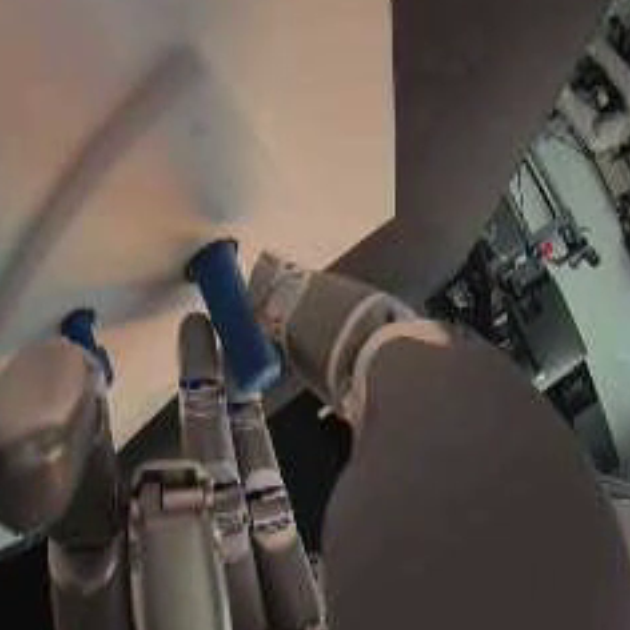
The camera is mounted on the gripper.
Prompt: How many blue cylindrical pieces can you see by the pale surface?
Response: Two blue pieces

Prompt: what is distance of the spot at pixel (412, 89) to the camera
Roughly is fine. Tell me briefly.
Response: Looks like 0.13 m.

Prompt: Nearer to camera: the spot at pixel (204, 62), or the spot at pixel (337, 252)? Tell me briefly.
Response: That's the spot at pixel (204, 62).

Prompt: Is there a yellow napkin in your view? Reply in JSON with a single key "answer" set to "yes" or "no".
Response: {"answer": "no"}

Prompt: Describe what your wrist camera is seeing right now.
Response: My jointed metallic-looking fingers are in the lower part of the view, close to a pale, shiny surface with blue cylindrical pieces against it. A large dark rounded part of the hand fills the lower right. Blurry equipment and a light green surface are visible in the background on the right.

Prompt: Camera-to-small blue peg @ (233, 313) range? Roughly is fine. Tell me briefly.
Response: That's 0.12 m.

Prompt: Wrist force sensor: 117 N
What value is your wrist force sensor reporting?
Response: My wrist force sensor is reporting 117 N.

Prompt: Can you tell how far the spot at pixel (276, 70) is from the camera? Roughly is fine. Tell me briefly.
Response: That's 0.09 m.

